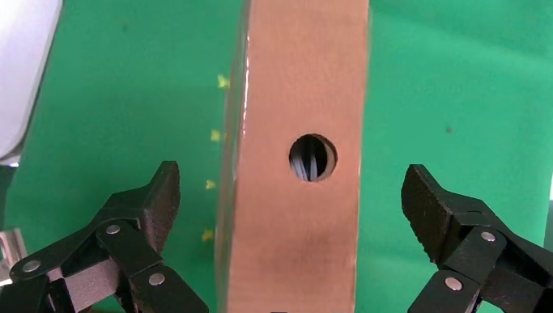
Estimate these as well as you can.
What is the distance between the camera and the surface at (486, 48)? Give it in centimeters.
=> 41.6 centimeters
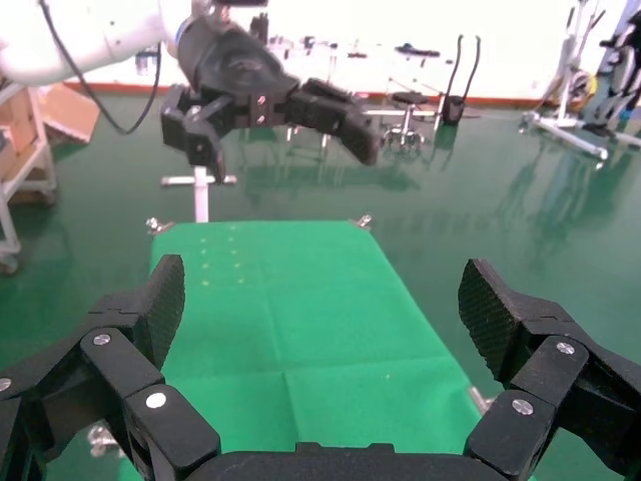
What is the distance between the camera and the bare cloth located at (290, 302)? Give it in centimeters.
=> 91.6 centimeters
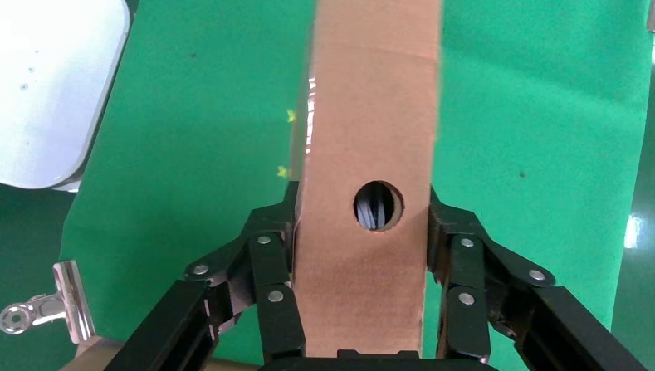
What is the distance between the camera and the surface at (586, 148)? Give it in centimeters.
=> 39.3 centimeters
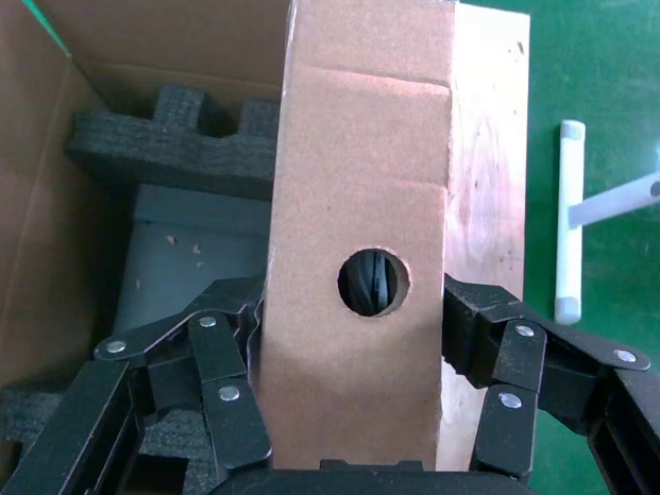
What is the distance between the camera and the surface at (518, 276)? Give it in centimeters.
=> 118.0 centimeters
